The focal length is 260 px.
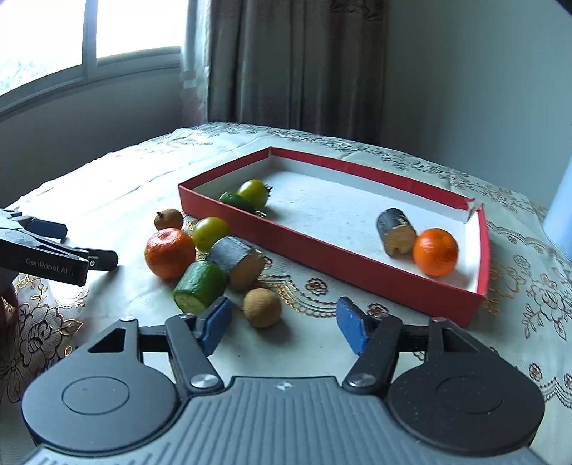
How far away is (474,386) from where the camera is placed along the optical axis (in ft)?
0.15

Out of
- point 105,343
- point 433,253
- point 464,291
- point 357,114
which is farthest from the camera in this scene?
point 357,114

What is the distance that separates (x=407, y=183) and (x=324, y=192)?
0.11 meters

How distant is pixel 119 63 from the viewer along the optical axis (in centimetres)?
65.9

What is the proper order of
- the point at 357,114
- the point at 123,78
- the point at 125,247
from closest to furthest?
1. the point at 125,247
2. the point at 123,78
3. the point at 357,114

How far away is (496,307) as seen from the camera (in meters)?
0.18

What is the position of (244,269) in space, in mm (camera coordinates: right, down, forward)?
(-28, 22, 188)

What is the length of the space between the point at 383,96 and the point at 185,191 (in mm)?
1228

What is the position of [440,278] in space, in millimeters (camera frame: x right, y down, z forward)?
(143, 36, 211)

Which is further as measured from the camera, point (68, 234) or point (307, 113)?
point (307, 113)

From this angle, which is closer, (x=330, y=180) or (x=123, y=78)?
(x=330, y=180)

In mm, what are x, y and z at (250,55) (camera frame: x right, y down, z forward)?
(-104, -580, 705)

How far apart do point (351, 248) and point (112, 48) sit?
104.3 centimetres

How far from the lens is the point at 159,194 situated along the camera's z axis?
1.107 ft

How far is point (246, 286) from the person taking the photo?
0.20 metres

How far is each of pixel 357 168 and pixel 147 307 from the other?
1.000 feet

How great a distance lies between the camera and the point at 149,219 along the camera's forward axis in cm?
28.2

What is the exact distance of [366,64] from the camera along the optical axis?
103.3 cm

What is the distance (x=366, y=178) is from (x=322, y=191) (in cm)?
6.5

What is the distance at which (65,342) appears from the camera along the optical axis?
130 millimetres

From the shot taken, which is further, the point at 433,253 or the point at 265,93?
the point at 265,93

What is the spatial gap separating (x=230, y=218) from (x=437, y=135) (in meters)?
1.11

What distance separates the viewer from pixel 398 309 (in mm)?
187
